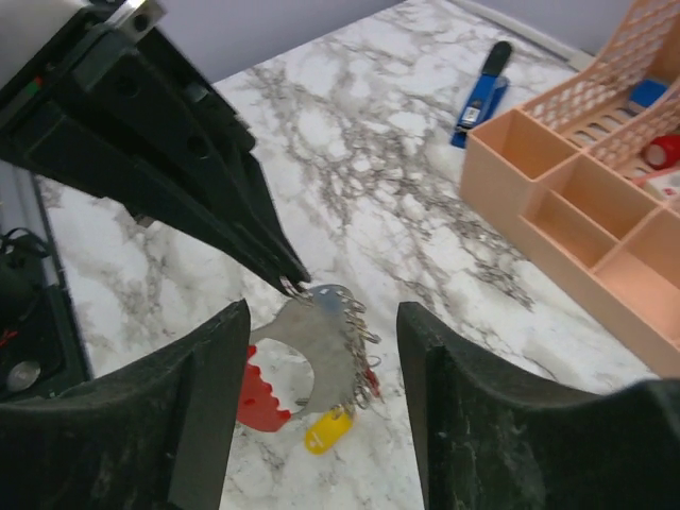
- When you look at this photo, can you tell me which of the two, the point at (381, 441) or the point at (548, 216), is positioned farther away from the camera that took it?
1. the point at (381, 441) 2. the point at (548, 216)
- 2
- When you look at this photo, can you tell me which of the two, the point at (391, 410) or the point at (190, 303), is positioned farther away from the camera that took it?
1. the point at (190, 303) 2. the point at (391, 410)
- 1
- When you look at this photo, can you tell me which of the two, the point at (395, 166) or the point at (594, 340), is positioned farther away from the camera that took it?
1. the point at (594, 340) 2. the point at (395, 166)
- 2
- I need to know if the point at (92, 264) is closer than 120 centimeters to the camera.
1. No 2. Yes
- 2
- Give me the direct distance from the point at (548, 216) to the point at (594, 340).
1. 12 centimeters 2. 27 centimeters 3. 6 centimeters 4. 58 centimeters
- 1
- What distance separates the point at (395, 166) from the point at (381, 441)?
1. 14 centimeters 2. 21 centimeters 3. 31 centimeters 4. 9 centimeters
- 3
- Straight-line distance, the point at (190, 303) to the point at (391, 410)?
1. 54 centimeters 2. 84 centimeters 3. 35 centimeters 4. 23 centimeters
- 4
